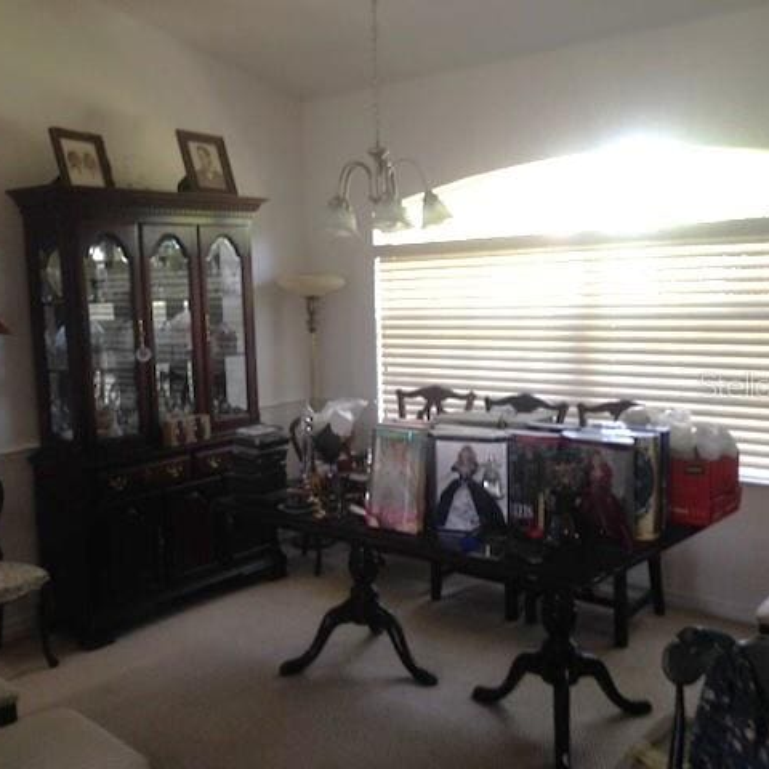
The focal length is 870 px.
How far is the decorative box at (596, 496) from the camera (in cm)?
253.5
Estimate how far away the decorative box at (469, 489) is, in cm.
267.0
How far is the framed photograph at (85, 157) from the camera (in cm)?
388.9
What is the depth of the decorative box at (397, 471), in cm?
279.5
